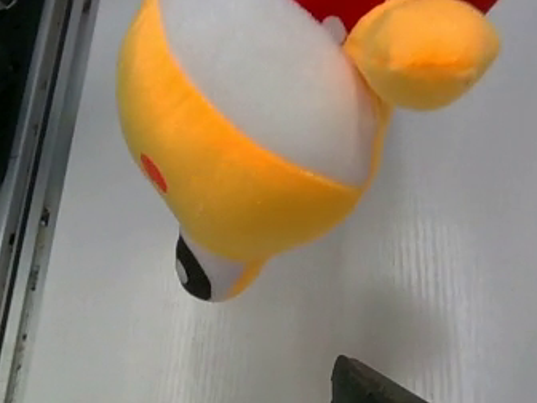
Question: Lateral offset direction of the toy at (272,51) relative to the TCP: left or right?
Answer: right

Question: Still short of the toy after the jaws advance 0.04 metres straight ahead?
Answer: Yes

